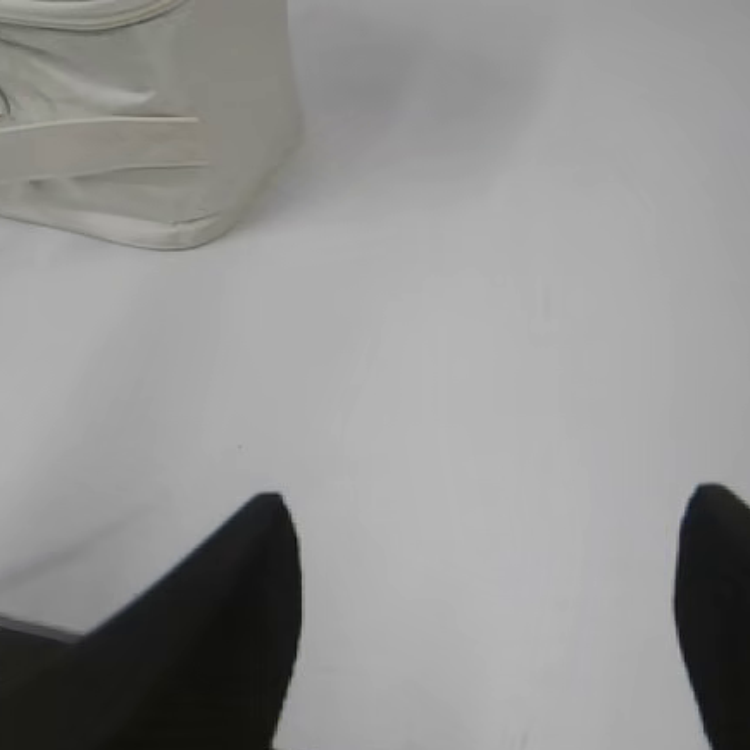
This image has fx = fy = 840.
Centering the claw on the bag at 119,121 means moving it one hundred fifty-five millimetres left and twenty-four millimetres up.
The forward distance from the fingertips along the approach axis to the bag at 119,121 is two hundred eighty-five millimetres.
